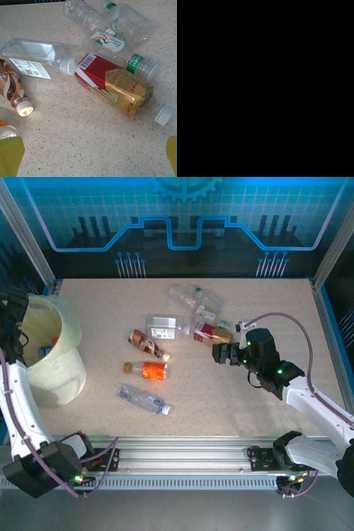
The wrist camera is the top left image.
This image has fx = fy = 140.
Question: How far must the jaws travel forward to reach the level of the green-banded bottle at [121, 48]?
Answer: 218 millimeters

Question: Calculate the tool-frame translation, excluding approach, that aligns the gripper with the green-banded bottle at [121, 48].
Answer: Right: 54 millimeters; up: 21 millimeters

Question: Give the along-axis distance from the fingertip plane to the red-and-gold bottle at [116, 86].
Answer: 145 millimeters

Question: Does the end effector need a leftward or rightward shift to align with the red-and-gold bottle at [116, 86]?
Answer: Right

